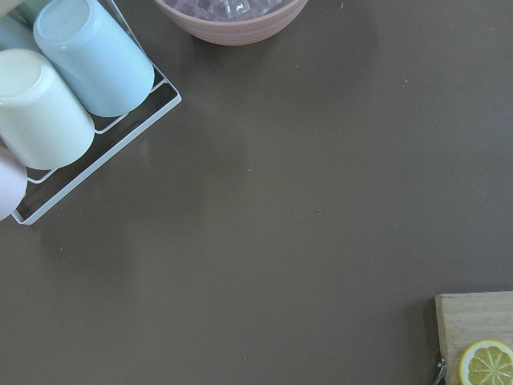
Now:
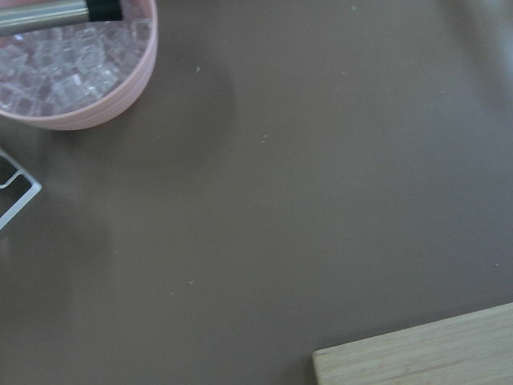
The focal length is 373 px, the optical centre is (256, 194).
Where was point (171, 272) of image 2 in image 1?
[301, 198]
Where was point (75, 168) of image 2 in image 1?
[215, 85]
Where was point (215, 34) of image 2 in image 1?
out of view
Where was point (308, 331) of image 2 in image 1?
[431, 275]
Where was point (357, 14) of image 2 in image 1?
out of view
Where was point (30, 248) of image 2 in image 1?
[167, 155]
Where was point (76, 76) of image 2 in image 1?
out of view
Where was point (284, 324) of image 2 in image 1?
[407, 264]
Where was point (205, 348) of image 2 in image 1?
[327, 274]
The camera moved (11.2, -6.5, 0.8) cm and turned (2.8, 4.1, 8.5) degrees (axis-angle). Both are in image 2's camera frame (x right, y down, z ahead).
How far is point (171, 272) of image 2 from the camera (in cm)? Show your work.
Same point in image 1: (301, 198)
Lens distortion: small
Corrected for the turn = (301, 198) rotated by (-2.8, -4.1, -8.5) degrees = (276, 211)
Parallax in x = 276 − 171 = 105 px
Pixels from centre = 276 − 256 = 20 px
Depth = (focal length × move right − pixels from centre × move ahead) / parallax = (373 × 11.2 − 20 × 0.8) / 105 = (4177.6 − 16) / 105 = 4161.6 / 105 = 39.6 cm
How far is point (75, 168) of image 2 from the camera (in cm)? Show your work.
Same point in image 1: (215, 85)
Lens distortion: small
Corrected for the turn = (215, 85) rotated by (-2.8, -4.1, -8.5) degrees = (174, 112)
Parallax in x = 174 − 75 = 99 px
Pixels from centre = 174 − 256 = -82 px
Depth = (focal length × move right − pixels from centre × move ahead) / parallax = (373 × 11.2 − (-82) × 0.8) / 99 = (4177.6 − (-65.6)) / 99 = 4243.2 / 99 = 42.9 cm
